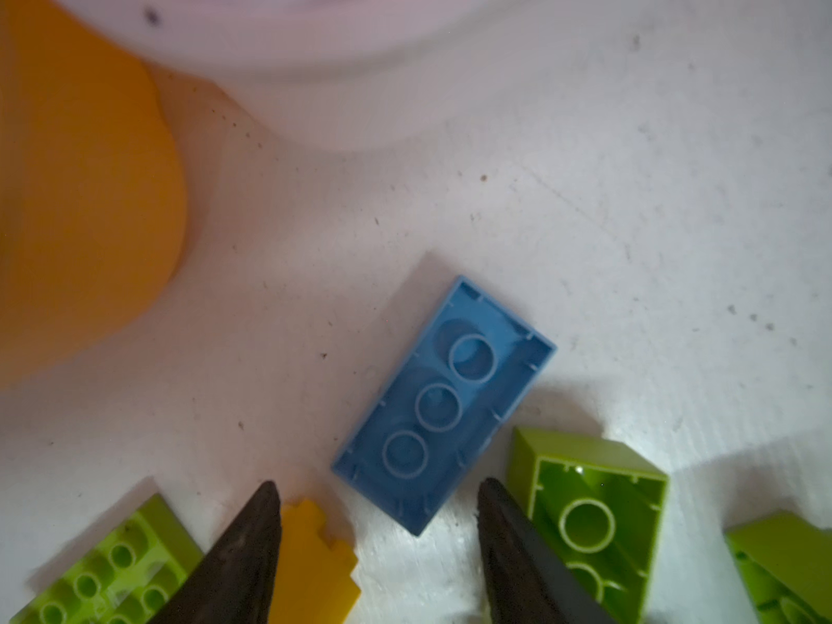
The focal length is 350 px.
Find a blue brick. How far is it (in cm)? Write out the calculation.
Pixel: (459, 384)
Edge pixels: (374, 503), (509, 310)
Span in pixels = √((509 - 374)² + (503 - 310)²) = 236 px
Physical span ≈ 6.6 cm
Distance = focal length × physical span / span in pixels = 350 × 6.6 / 236 = 9.8 cm
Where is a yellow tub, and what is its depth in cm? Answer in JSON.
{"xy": [29, 185], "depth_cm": 5.3}
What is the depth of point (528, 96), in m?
0.101
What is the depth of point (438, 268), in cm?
10.7
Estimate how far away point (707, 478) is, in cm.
10.4
